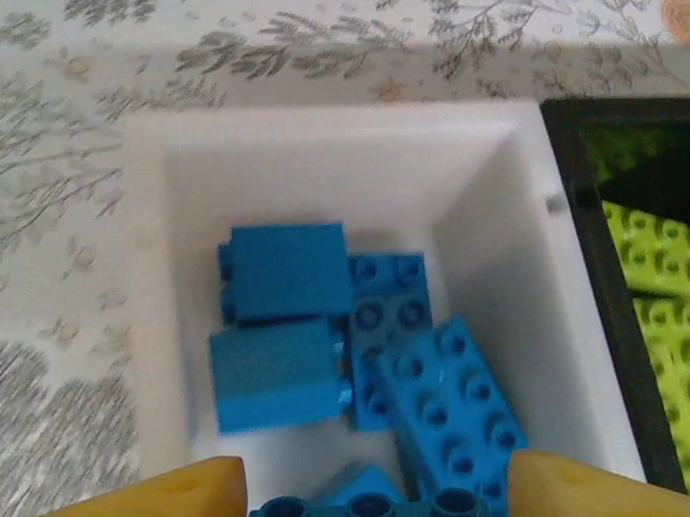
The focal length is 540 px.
(1) 20 centimeters — is point (187, 173) closer than that to the camera? Return JSON.
Solution: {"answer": true}
(2) In this picture, how far from the camera is point (420, 310), in cm? Return JSON.
Solution: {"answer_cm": 19.6}
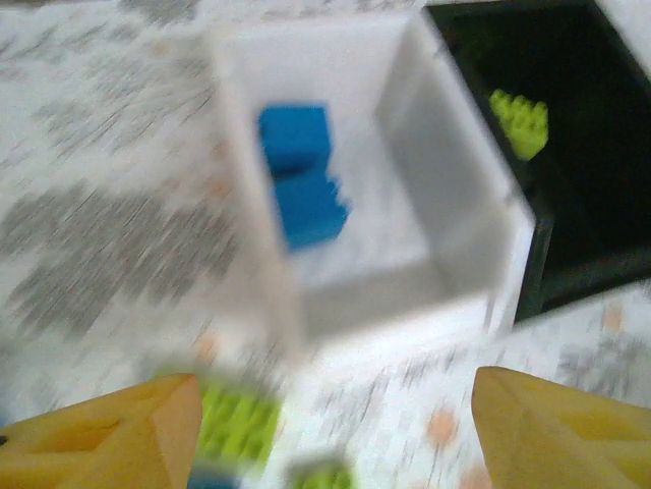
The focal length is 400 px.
(3) 9 centimeters — is point (399, 446) closer than that to the camera? Return JSON.
Solution: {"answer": false}
(4) In this picture, how far from the camera is point (516, 24), in cm? Return JSON.
Solution: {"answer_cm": 24.4}
